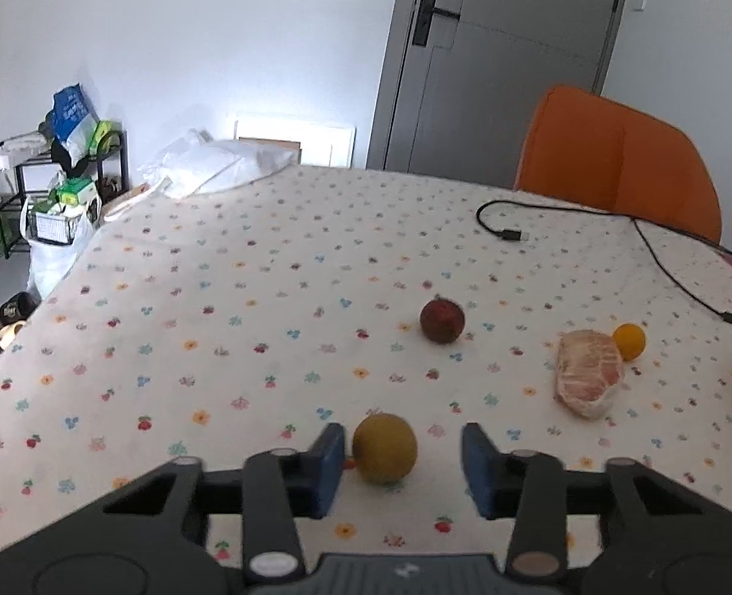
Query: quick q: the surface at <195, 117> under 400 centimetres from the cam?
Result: Yes.
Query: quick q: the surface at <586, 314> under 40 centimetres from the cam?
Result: Yes.
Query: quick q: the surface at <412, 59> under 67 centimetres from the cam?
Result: No.
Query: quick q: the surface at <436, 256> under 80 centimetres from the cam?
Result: Yes.
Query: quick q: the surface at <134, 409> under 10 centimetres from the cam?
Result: No.
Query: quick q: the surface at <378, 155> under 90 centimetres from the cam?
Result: No.
